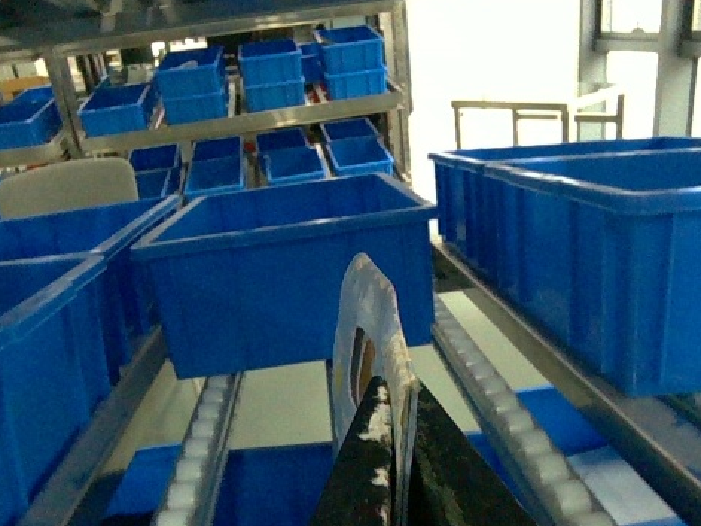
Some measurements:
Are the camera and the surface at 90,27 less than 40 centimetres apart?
No.
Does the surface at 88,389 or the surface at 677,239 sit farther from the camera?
The surface at 88,389.
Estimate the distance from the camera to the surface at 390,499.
7.2 centimetres.
